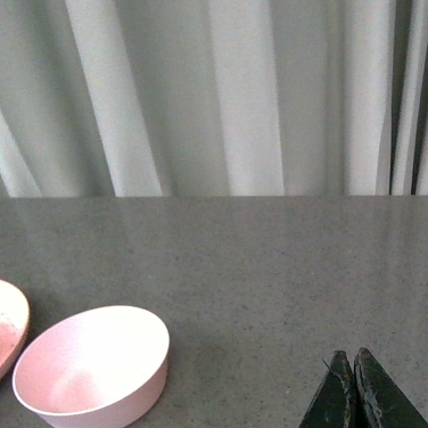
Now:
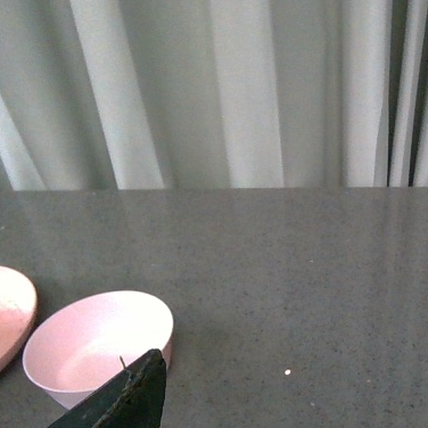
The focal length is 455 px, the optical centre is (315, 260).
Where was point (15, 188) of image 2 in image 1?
[11, 195]
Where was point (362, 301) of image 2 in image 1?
[364, 315]
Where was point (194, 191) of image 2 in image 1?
[192, 199]
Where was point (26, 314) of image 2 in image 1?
[19, 329]
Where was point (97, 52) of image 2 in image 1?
[94, 58]
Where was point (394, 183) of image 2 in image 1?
[396, 192]
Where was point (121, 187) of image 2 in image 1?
[118, 194]
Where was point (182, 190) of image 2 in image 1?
[181, 197]
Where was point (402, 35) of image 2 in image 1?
[405, 42]
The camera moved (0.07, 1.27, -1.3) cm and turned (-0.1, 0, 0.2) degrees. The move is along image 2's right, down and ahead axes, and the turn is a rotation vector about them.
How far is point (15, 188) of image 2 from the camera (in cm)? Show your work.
Same point in image 1: (11, 195)
Lens distortion: too large to triangulate
Estimated depth ≈ 75.2 cm
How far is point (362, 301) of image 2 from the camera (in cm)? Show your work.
Same point in image 1: (364, 315)
Lens distortion: small
Corrected for the turn = (364, 315) rotated by (0.1, 0, -0.2) degrees = (364, 314)
Parallax in y = 314 − 301 = 13 px
Pixels from centre = 314 − 260 = 54 px
Depth = (focal length × move down − pixels from centre × move ahead) / parallax = (455 × 1.27 − 54 × (-1.3)) / 13 = (577.85 − (-70.2)) / 13 = 648.05 / 13 = 49.8 cm
